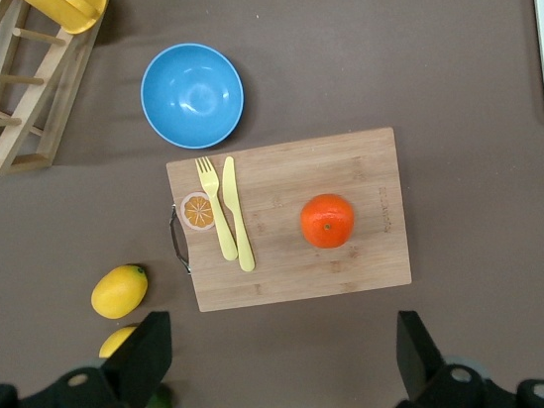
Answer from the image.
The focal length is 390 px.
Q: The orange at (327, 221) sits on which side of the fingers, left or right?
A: Right.
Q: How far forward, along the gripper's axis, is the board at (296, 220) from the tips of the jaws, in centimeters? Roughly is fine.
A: 40 cm.
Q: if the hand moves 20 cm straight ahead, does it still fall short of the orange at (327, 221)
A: Yep.
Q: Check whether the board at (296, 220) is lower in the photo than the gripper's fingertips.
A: Nope.
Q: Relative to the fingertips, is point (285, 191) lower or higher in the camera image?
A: Higher.
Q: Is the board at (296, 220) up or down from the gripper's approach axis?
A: Down.
